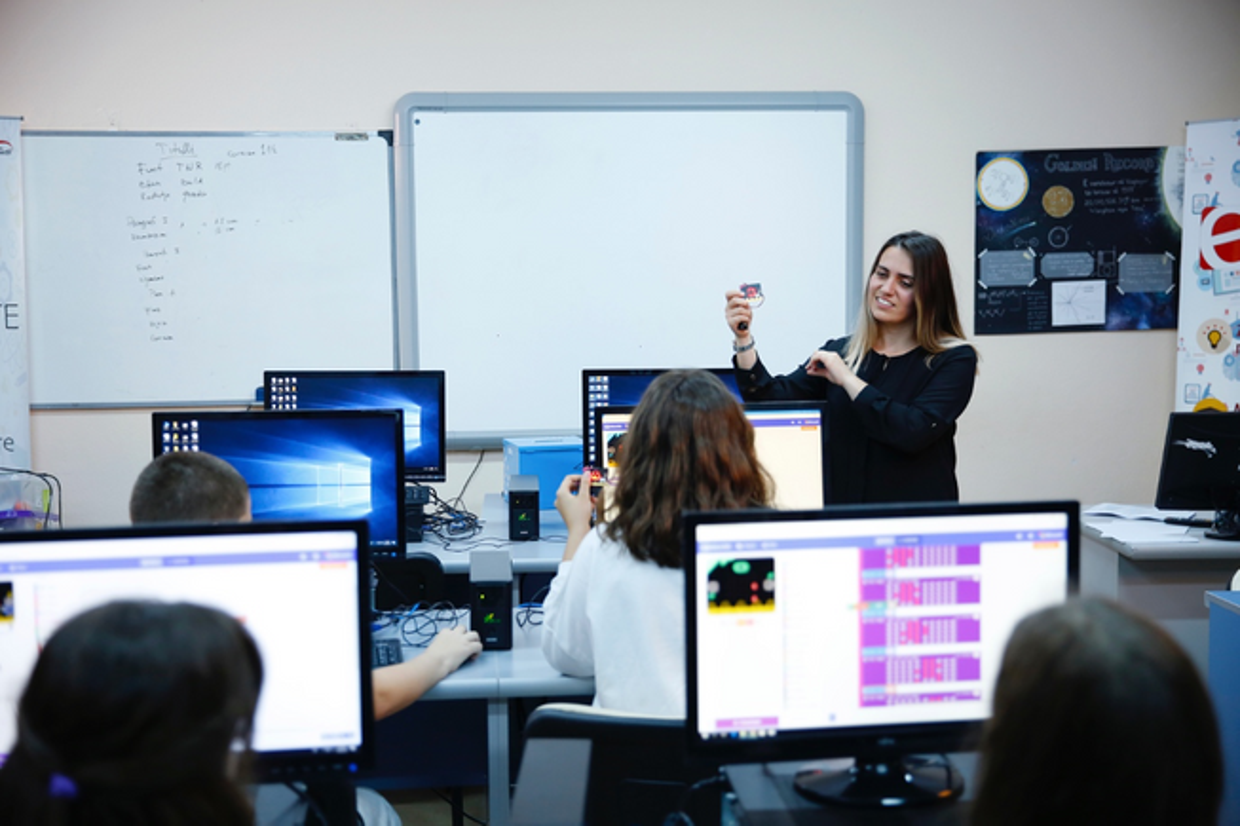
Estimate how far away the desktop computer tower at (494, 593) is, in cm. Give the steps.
Edge pixels: (491, 549), (492, 649)
Physical size ≈ 21.6 cm
Apparent size = √((492 - 491)² + (649 - 549)²) = 100 px
Focal length ≈ 940 px
Distance from the camera = focal length · physical size / apparent size = 940 · 21.6 / 100 = 203.0 cm
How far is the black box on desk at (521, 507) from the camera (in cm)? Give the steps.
Edge pixels: (523, 474), (523, 541)
Physical size ≈ 21.3 cm
Apparent size = 541 - 474 = 67 px
Distance from the camera = focal length · physical size / apparent size = 940 · 21.3 / 67 = 298.8 cm
